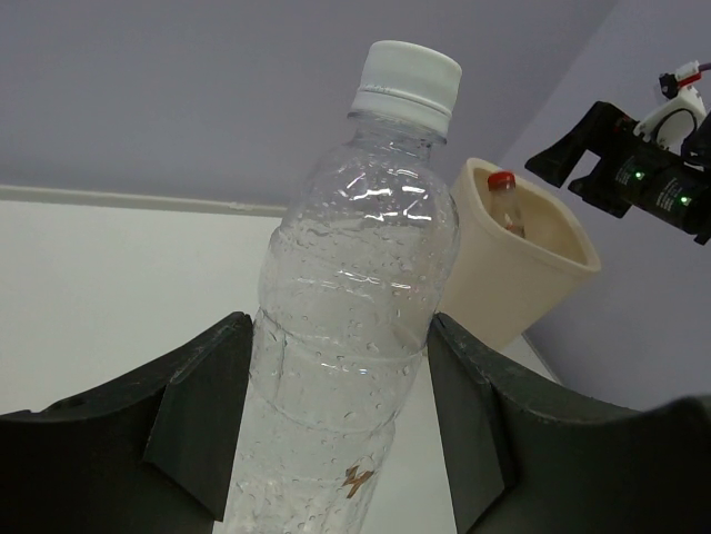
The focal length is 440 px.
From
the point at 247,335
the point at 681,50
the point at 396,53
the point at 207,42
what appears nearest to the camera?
the point at 396,53

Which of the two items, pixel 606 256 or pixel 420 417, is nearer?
pixel 420 417

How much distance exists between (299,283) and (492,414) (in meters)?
0.060

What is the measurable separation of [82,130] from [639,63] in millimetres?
883

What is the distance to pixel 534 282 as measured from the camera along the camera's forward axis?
1.858 feet

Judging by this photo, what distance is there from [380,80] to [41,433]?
106mm

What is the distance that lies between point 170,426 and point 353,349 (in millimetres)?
51

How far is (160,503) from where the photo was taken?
0.262 ft

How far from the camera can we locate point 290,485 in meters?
0.140

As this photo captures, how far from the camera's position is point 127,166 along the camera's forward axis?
25.43 inches

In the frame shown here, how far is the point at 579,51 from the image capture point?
0.821 m

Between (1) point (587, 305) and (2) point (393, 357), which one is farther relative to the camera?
(1) point (587, 305)

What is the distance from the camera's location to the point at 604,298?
0.788 meters

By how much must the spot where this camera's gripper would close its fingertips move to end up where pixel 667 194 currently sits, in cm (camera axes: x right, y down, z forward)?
(30.5, -9.3, 26.8)

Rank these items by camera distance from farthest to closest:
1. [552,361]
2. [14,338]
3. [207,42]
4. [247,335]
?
[552,361]
[207,42]
[14,338]
[247,335]

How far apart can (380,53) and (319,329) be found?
3.00 inches

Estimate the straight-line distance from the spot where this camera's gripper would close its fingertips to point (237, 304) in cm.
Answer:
49.1

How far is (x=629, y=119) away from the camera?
45.7 centimetres

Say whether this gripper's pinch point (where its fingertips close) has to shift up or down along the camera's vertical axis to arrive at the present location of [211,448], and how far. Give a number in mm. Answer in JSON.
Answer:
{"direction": "down", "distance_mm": 27}

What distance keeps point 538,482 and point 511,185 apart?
0.673m

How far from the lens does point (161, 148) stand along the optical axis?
648 mm

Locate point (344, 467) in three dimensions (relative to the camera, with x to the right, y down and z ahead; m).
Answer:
(-0.005, 0.064, 0.143)

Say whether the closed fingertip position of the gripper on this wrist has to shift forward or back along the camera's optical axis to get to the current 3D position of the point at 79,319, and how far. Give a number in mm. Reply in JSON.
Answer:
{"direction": "forward", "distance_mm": 348}

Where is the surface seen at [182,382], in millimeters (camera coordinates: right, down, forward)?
(-36, 22, 89)

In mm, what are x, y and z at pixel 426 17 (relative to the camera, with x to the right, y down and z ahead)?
(102, -386, 650)

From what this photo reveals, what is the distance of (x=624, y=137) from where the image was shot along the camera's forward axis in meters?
0.461

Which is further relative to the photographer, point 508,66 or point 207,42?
point 508,66
